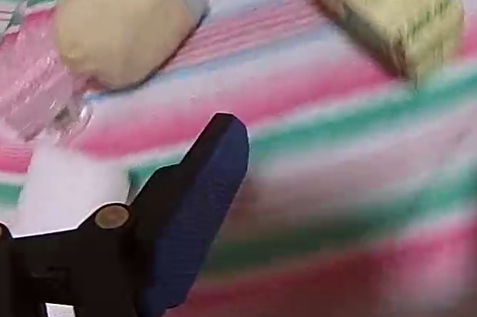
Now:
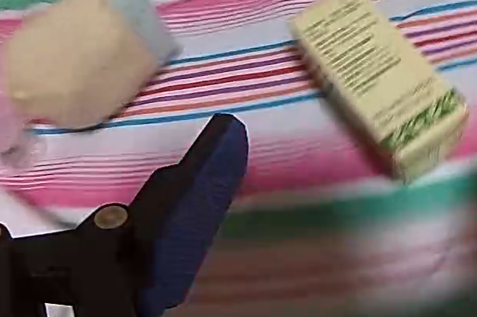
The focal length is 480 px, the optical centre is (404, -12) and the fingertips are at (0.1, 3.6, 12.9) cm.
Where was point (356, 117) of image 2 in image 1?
[370, 30]
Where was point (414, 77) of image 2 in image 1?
out of view
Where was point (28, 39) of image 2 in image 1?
[78, 4]
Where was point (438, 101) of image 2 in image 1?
[440, 3]
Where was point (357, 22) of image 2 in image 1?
out of view
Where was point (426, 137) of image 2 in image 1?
[431, 33]
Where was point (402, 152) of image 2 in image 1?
[412, 48]
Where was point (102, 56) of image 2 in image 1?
[147, 12]
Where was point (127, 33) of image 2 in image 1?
out of view
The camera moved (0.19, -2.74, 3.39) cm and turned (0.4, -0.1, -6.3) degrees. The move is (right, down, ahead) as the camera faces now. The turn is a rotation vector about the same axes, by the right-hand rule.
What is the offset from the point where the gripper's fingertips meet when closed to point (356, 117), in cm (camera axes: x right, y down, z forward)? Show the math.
Match in image 1: (370, 30)
Lens distortion: small
With the camera's turn undone = (370, 30) rotated by (-0.4, 0.1, 6.3) degrees = (366, 29)
Parallax in y = 29 - 117 = -88 px
Pixels from centre = 29 - (-12) = 41 px
Depth = (focal length * move down - pixels from centre * move ahead) / parallax = (480 * (-2.74) - 41 * 3.39) / (-88) = (-1315.2 - 138.99) / (-88) = -1454.19 / (-88) = 16.5 cm
Right of the camera = (x - centre x) * depth / focal length = (356 - 404) * 16.5 / 480 = -1.6 cm
Down from the camera = (y - centre y) * depth / focal length = (117 - (-12)) * 16.5 / 480 = 4.4 cm
Offset = (right, down, depth) - fingertips = (-1.6, 4.4, 16.5) - (0.1, 3.6, 12.9) = (-1.7, 0.8, 3.6) cm
Between the fingers? no
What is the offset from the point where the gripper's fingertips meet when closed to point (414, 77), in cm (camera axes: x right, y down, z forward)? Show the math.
Match in image 1: out of view, so can't triangulate
Estimated depth ~ 16.0 cm
Right of the camera = (x - centre x) * depth / focal length = (414 - 404) * 16.0 / 480 = 0.3 cm
Down from the camera = (y - centre y) * depth / focal length = (77 - (-12)) * 16.0 / 480 = 3.0 cm
Offset = (right, down, depth) - fingertips = (0.3, 3.0, 16.0) - (0.1, 3.6, 12.9) = (0.2, -0.6, 3.1) cm
Between the fingers? no
